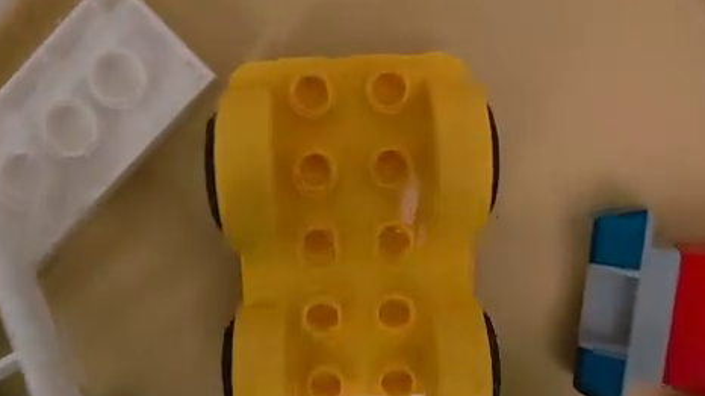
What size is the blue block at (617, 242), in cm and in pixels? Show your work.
Physical size: about 1.4 cm
Endpoints: (614, 267), (622, 211)
Size in the image = sqrt((622 - 614)^2 + (267 - 211)^2) = 57 px
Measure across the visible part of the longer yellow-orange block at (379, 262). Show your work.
Physical size: about 5.0 cm
Endpoints: (243, 267), (472, 259)
Size in the image = sqrt((472 - 243)^2 + (267 - 259)^2) = 229 px
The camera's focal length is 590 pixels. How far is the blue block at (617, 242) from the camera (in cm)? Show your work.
Distance = focal length * physical size / size in the image = 590 * 1.4 / 57 = 14.5 cm
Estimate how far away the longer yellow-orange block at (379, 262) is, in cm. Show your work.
Distance = focal length * physical size / size in the image = 590 * 5.0 / 229 = 12.9 cm
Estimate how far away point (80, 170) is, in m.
0.137
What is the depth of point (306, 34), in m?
0.144
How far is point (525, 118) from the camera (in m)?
0.147
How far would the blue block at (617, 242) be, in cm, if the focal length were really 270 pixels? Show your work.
Distance = focal length * physical size / size in the image = 270 * 1.4 / 57 = 6.6 cm
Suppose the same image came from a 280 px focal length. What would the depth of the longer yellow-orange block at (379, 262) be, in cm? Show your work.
Distance = focal length * physical size / size in the image = 280 * 5.0 / 229 = 6.1 cm
